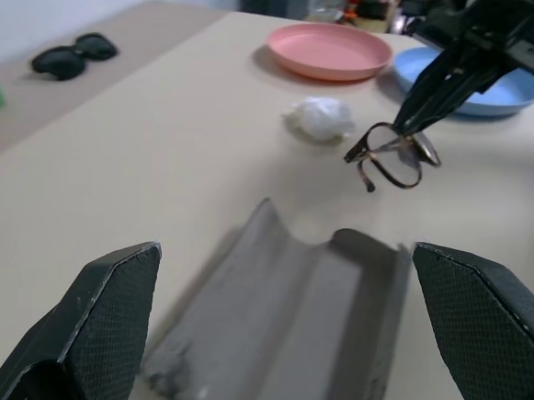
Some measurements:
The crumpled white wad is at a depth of 14.7 inches.
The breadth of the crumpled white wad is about 1.9 inches.
